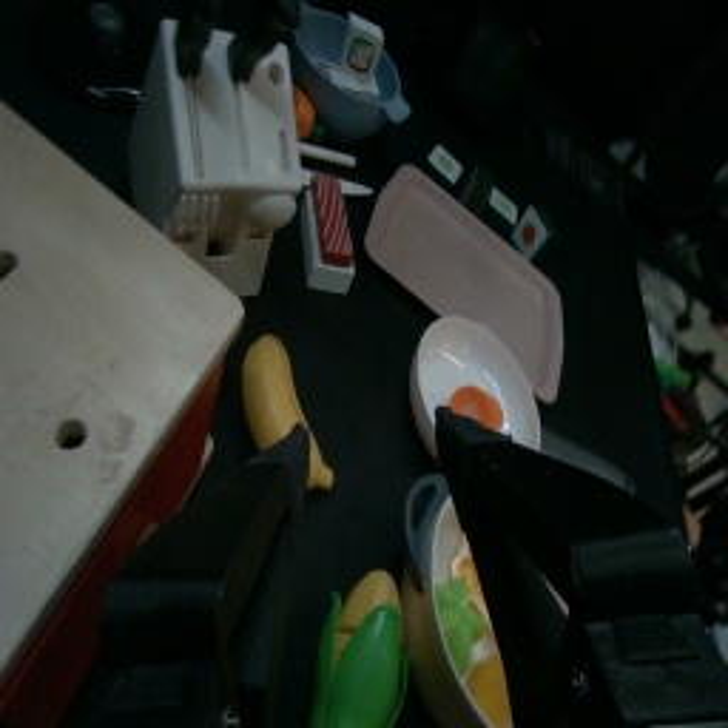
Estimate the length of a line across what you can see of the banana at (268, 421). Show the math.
Real span ≈ 3.1 cm
Opposite edges: (251, 428), (302, 409)
Span in pixels = sqrt((302 - 251)^2 + (428 - 409)^2) = 54 px
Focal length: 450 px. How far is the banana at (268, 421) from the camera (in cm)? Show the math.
Distance from the camera = focal length * real span / span in pixels = 450 * 3.1 / 54 = 25.8 cm
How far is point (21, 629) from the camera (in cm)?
11.4
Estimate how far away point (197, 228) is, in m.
0.24
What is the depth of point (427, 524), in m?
0.24
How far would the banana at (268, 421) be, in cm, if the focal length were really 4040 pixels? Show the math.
Distance from the camera = focal length * real span / span in pixels = 4040 * 3.1 / 54 = 231.9 cm
